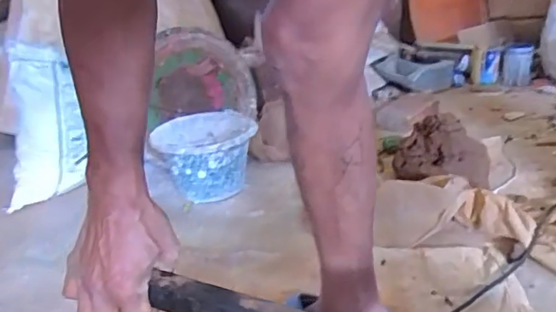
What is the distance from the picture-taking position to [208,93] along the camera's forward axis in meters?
1.357

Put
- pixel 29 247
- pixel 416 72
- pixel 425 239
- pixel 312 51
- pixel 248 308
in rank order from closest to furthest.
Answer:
pixel 248 308 → pixel 312 51 → pixel 425 239 → pixel 29 247 → pixel 416 72

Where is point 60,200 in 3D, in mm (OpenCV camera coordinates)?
(-553, 114, 1312)

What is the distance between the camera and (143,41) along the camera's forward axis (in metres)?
0.442

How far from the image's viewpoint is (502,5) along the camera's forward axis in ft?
7.075

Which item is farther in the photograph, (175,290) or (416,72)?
(416,72)

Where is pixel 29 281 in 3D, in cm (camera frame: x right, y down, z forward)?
(-49.6, 25.1, 102.7)

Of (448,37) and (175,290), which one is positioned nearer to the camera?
(175,290)

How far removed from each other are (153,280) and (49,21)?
133.6 centimetres

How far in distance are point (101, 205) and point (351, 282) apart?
0.369 metres

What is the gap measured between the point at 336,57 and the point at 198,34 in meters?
0.949

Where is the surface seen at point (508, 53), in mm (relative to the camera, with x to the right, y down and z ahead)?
(818, -364, 1824)

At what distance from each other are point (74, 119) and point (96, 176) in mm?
917

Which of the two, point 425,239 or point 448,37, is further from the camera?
point 448,37

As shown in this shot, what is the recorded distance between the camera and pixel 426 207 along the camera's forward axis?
3.273 feet

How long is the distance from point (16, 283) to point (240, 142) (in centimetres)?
53.8

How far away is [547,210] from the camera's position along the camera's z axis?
1.029 metres

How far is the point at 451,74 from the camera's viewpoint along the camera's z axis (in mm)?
1858

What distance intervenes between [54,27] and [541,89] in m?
1.622

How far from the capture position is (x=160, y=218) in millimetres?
473

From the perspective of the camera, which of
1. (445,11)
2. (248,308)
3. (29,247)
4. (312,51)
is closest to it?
(248,308)

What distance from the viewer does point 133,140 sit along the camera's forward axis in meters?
0.459

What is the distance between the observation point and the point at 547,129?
1460 millimetres
